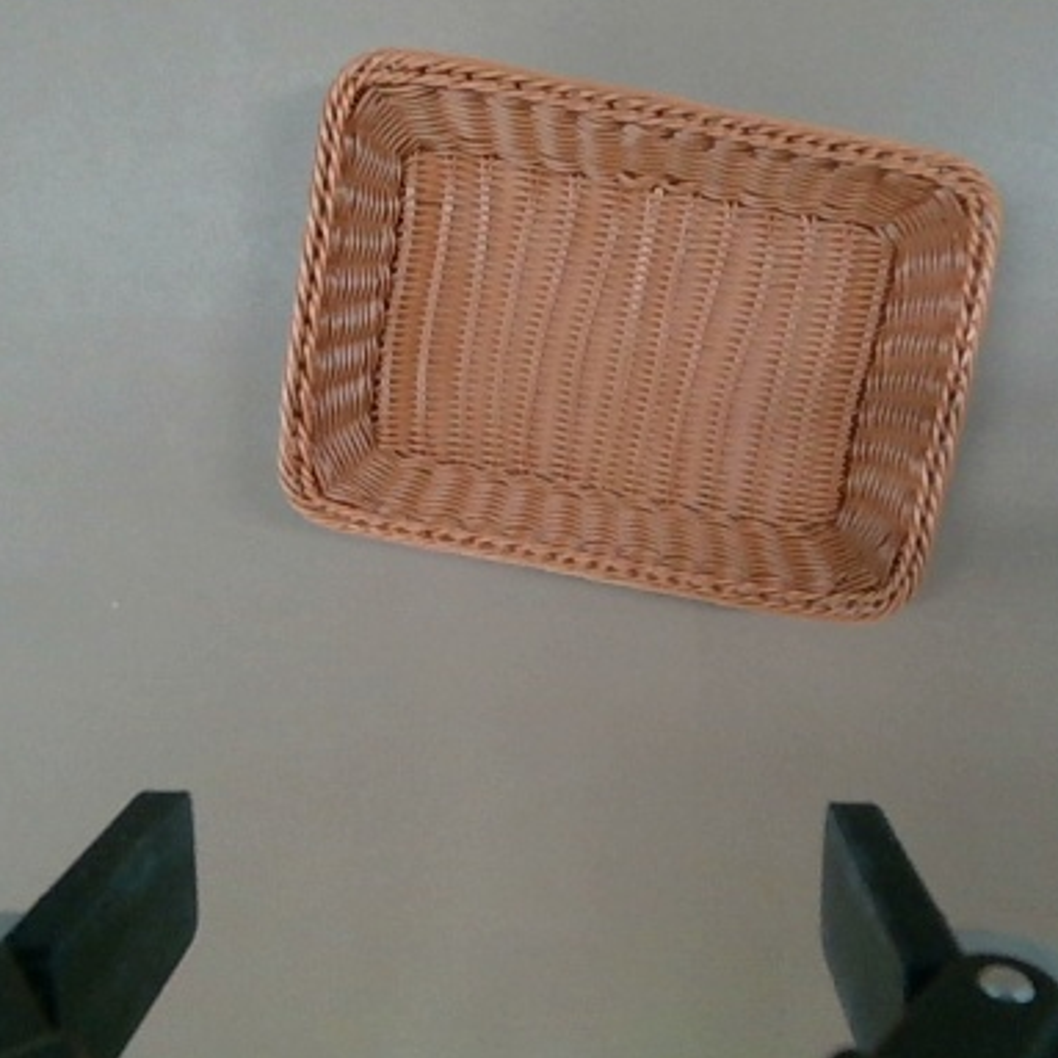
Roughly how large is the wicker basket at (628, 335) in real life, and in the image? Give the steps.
Real span ≈ 34.4 cm
Opposite edges: (301, 274), (963, 401)
Span in pixels = √((963 − 301)² + (401 − 274)²) = 674 px
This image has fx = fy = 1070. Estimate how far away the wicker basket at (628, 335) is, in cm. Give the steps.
Depth = focal length × real span ÷ span in pixels = 1070 × 34.4 ÷ 674 = 54.6 cm
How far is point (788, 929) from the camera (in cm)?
66.4
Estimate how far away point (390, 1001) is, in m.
0.675
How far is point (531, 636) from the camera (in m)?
0.637
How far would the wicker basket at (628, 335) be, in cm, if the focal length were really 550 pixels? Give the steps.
Depth = focal length × real span ÷ span in pixels = 550 × 34.4 ÷ 674 = 28.1 cm
